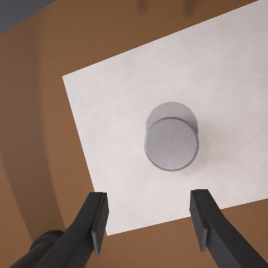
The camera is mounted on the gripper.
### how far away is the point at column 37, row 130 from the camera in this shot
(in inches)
15.8 inches

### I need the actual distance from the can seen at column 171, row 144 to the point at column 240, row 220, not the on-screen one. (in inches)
6.6 inches

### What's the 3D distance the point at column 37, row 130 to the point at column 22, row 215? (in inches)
6.6 inches

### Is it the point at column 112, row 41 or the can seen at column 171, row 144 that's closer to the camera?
the can seen at column 171, row 144

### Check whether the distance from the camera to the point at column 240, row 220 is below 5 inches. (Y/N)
N

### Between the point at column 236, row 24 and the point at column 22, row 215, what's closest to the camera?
the point at column 236, row 24

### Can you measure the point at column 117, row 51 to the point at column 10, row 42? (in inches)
8.8 inches

